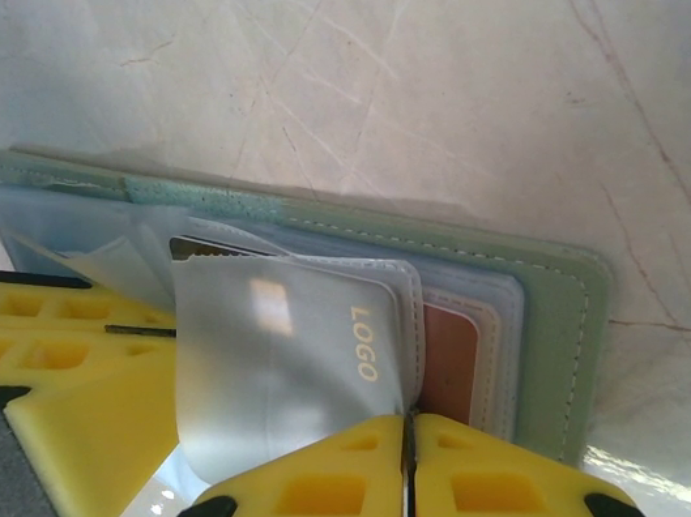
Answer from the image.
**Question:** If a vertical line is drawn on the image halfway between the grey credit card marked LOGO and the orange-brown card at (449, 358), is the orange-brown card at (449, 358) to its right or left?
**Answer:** Right.

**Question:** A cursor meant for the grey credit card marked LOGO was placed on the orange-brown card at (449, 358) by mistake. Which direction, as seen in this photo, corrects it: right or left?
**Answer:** Left.

